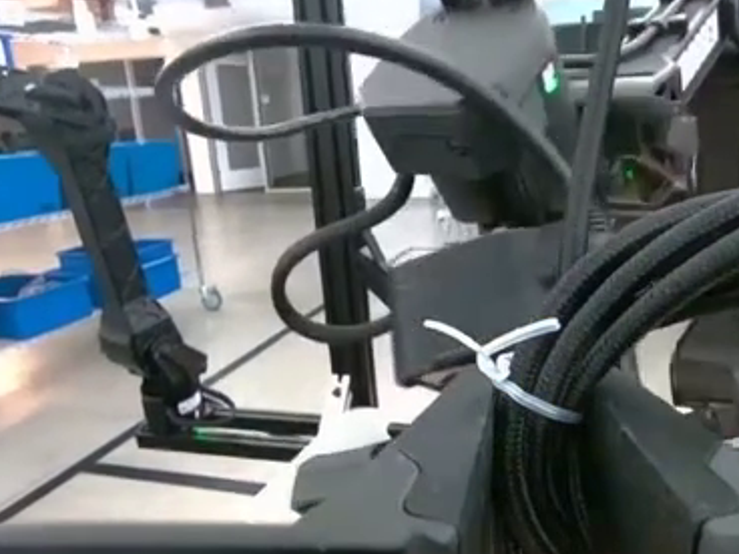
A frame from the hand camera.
The camera sees the spot at x=725, y=498 at a depth of 5.8 cm.
The actual distance between the spot at x=725, y=498 and the spot at x=264, y=185 is close to 635.0 cm.
The picture puts the spot at x=264, y=185 at a depth of 626.9 cm.
The spot at x=133, y=47 is at a depth of 489.9 cm.
